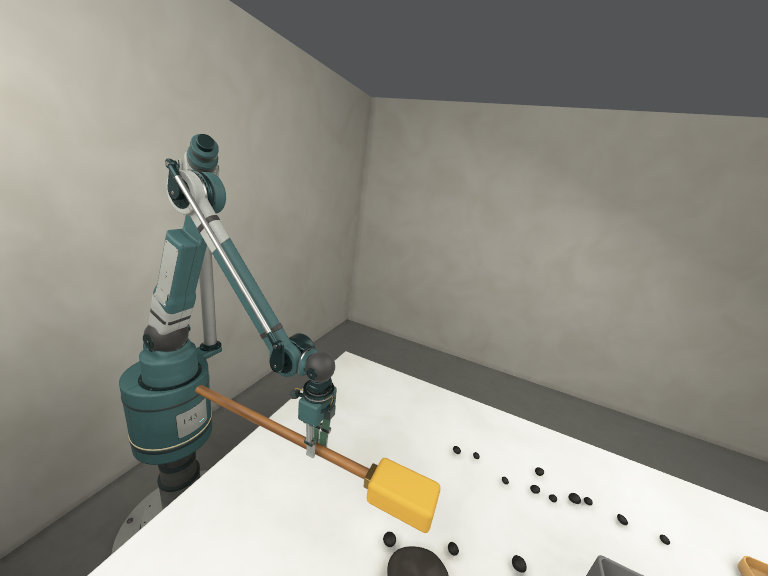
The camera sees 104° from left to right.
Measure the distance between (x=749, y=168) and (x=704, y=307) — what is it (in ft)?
3.489

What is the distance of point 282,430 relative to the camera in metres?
0.997

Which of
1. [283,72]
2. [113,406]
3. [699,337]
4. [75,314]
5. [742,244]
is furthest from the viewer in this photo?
[699,337]

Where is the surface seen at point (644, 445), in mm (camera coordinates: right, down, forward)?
(2204, 1332, 2544)

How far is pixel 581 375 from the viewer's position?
298.1 cm

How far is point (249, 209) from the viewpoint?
205.6 cm

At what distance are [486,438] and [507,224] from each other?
211.4 centimetres

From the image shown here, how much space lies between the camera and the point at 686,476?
2.296 metres

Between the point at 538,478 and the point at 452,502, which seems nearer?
the point at 452,502

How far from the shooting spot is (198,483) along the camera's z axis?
1023mm

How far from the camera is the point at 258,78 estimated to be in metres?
1.858

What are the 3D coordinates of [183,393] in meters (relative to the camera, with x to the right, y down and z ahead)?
(-0.762, 0.401, 1.143)

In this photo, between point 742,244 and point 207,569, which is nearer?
point 207,569

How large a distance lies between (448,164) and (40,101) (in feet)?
8.888

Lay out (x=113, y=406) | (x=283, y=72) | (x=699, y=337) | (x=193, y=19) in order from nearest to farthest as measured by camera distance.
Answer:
(x=193, y=19)
(x=113, y=406)
(x=283, y=72)
(x=699, y=337)

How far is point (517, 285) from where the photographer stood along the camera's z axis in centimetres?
300.0

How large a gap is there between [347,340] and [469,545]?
2.597 meters

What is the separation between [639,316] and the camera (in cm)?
266.0

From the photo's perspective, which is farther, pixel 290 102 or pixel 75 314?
pixel 290 102

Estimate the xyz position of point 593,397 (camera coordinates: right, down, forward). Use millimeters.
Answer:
(2082, 1088, 2989)

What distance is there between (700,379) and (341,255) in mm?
3506

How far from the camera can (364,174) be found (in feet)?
10.952

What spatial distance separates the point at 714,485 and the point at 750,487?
31.0 cm
